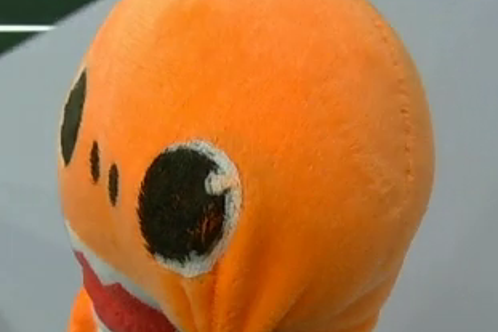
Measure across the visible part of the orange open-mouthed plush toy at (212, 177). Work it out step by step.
Real span: about 8.2 cm
Opposite edges: (60, 166), (429, 193)
Apparent span = sqrt((429 - 60)^2 + (193 - 166)^2) = 370 px
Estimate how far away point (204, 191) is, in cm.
10.8
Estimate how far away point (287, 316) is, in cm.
11.8
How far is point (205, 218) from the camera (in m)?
0.108
